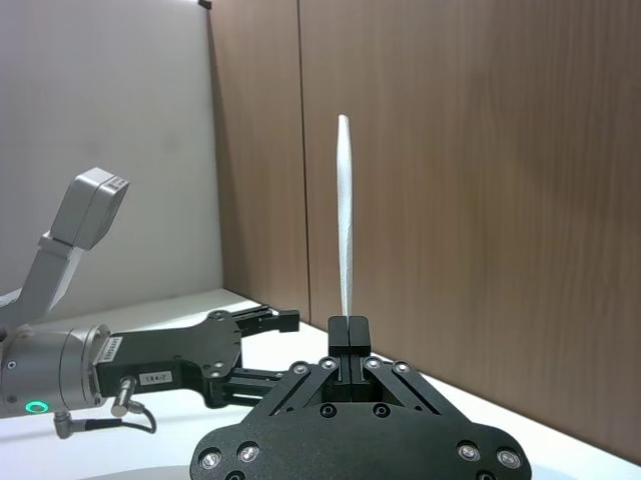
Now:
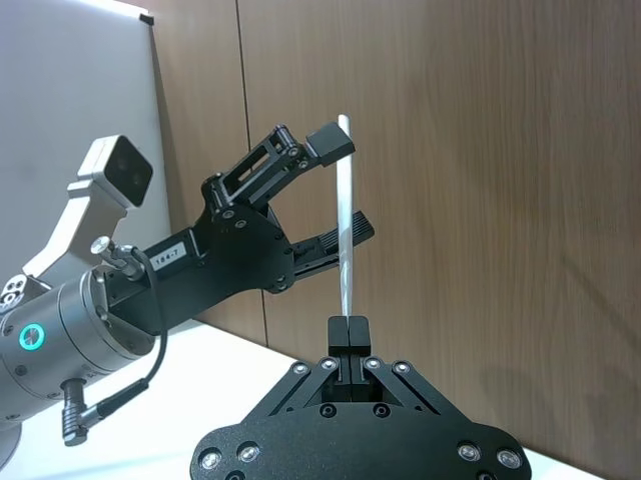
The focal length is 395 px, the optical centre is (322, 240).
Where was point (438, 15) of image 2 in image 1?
[506, 12]
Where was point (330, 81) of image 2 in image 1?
[389, 72]
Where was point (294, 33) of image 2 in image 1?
[356, 23]
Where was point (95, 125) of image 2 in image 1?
[154, 106]
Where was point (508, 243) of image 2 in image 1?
[561, 237]
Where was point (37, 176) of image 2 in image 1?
[103, 153]
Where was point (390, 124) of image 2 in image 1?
[449, 117]
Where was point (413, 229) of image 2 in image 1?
[466, 219]
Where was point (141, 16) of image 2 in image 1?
[200, 1]
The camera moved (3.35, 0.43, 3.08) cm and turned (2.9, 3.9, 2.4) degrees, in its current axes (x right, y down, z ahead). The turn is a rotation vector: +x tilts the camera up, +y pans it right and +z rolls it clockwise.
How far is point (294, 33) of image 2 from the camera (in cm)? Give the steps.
In image 1: (356, 23)
Lens distortion: small
With the camera's turn undone = (356, 23) rotated by (-2.9, -3.9, -2.4) degrees = (320, 48)
Shift in x = 320 − 294 = 26 px
Pixels from centre = 320 − 322 = -2 px
Depth = (focal length × move right − pixels from centre × move ahead) / shift = (395 × 3.35 − (-2) × 3.08) / 26 = (1323.25 − (-6.16)) / 26 = 1329.41 / 26 = 51.1 cm
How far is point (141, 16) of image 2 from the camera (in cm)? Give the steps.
In image 1: (200, 1)
Lens distortion: small
With the camera's turn undone = (200, 1) rotated by (-2.9, -3.9, -2.4) degrees = (164, 28)
Shift in x = 164 − 141 = 23 px
Pixels from centre = 164 − 322 = -158 px
Depth = (focal length × move right − pixels from centre × move ahead) / shift = (395 × 3.35 − (-158) × 3.08) / 23 = (1323.25 − (-486.64)) / 23 = 1809.89 / 23 = 78.7 cm
